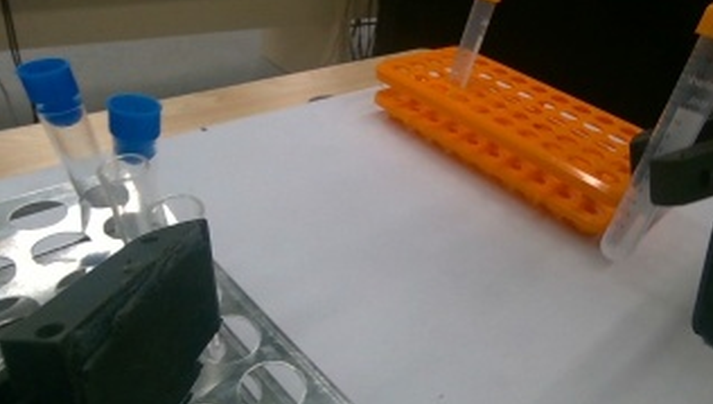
> How far away from the viewer does the point at 542,208 sit? No need to be exact.
369 mm
> How far away from the viewer does the point at 526,240 sit? No need to be exact.
334 mm
> How far away from the viewer does the point at 317,179 sit? No need to be exact.
368 mm
> How far away from the viewer does the point at 693,73 sit? No need to be exact.
177 mm
> How far away from the viewer does the point at 163,323 sit? No need to be exact.
76 mm
> How far away from the viewer does the point at 524,37 sit? No need to be exact.
1228 mm
